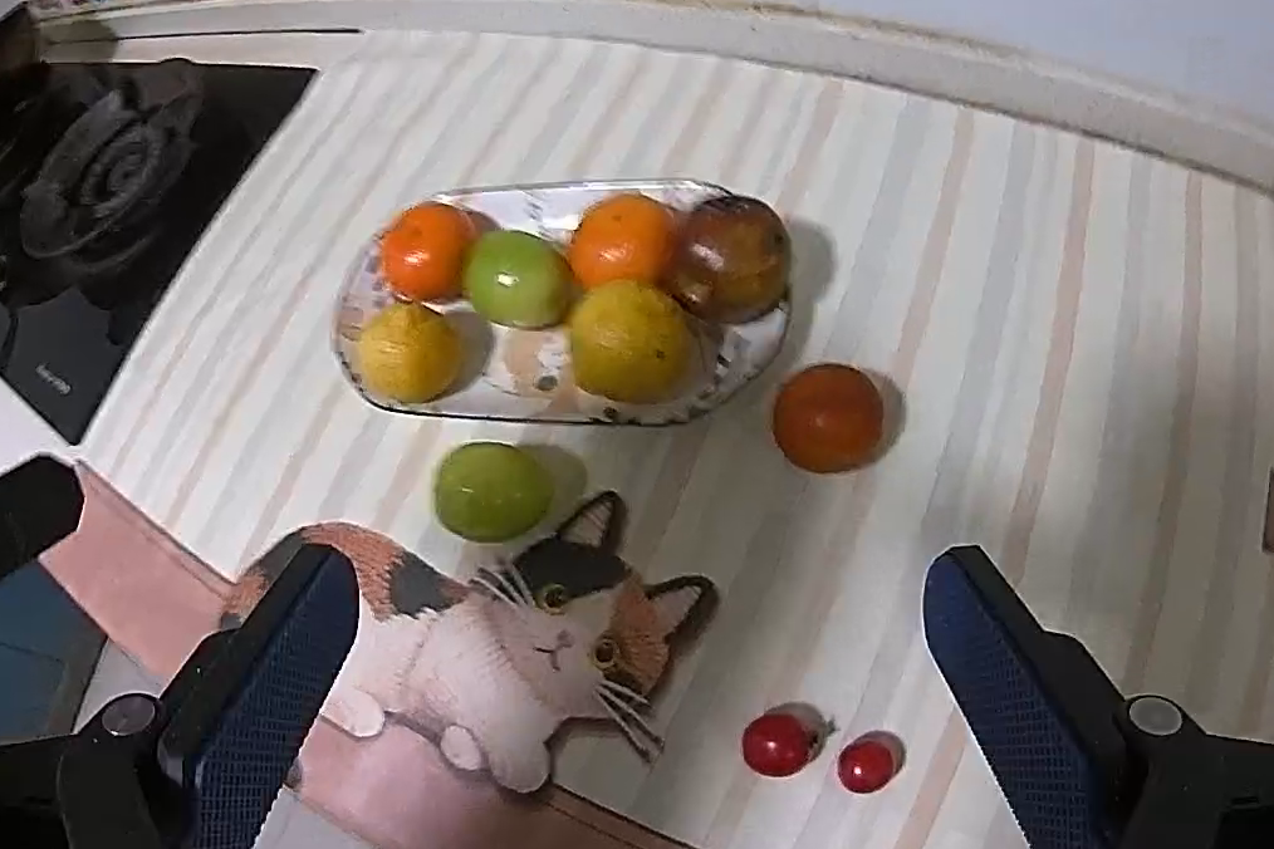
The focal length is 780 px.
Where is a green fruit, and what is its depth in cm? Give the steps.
Location: (493, 494)
Edges: (434, 492), (553, 492)
Apparent size = 553 - 434 = 119 px
Actual size: about 6.0 cm
Distance from the camera = focal length * actual size / apparent size = 780 * 6.0 / 119 = 39.3 cm
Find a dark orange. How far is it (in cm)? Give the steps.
Location: (828, 420)
Edges: (773, 418), (883, 418)
Apparent size = 883 - 773 = 110 px
Actual size: about 5.2 cm
Distance from the camera = focal length * actual size / apparent size = 780 * 5.2 / 110 = 36.9 cm
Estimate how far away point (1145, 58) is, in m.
0.385
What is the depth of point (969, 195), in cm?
44.3
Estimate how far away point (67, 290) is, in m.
0.593
